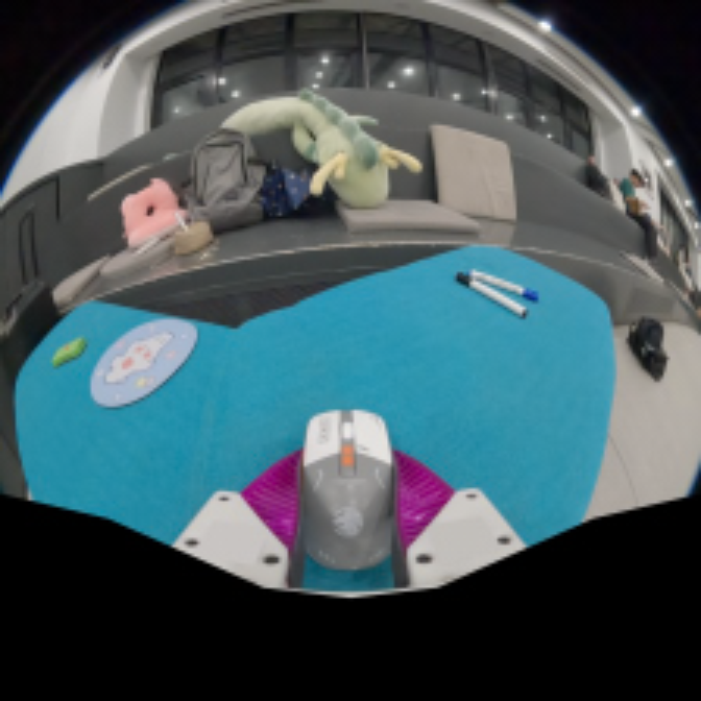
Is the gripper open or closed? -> Open, with its fingers on either side of the mouse.
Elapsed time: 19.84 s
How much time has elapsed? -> 19.84 s
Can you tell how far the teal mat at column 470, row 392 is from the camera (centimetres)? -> roughly 25.8 cm
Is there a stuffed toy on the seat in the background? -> Yes, there is.
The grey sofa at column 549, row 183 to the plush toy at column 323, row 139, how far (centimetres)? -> roughly 138.2 cm
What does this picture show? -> A gripper is around a grey and white computer mouse over a blue tabletop with pens and a round mat, with a long seat holding bags, cushions and a green plush toy behind it.
